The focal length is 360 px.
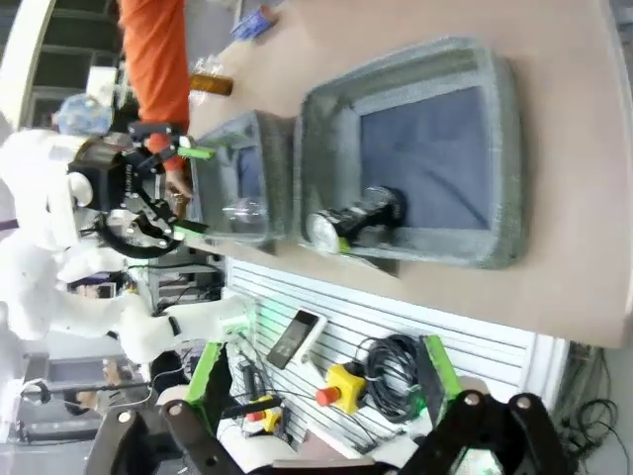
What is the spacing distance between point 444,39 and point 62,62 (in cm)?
624.0

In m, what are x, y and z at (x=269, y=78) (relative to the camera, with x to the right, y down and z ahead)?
(-0.101, -0.356, 0.710)

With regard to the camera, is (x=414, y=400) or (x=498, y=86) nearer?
(x=498, y=86)

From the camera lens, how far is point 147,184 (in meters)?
0.370

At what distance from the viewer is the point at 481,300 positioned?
0.364m

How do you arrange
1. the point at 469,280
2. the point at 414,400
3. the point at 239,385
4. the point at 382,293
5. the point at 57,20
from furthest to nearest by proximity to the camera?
the point at 57,20 > the point at 239,385 > the point at 414,400 > the point at 382,293 > the point at 469,280

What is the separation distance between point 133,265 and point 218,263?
31.39 inches

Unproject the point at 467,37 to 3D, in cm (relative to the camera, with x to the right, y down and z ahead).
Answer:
(14.4, -19.7, 27.8)

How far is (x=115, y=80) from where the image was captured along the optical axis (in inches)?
163.98

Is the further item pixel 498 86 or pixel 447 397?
pixel 498 86

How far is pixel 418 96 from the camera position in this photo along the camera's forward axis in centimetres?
40.9

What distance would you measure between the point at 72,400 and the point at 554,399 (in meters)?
2.886

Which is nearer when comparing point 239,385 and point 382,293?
point 382,293

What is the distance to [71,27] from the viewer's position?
12.997 feet

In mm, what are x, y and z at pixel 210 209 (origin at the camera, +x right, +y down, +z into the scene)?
(-242, -77, 783)

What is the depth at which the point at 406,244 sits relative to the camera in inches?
16.88

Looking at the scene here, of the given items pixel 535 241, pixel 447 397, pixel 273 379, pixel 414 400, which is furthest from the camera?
pixel 273 379

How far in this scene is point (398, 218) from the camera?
1.480 feet

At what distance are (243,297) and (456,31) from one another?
933 millimetres

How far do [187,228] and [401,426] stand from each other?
520 mm

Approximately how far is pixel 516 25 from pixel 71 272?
2.468 meters

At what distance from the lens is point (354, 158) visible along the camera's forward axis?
1.667ft

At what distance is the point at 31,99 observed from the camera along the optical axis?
3974mm
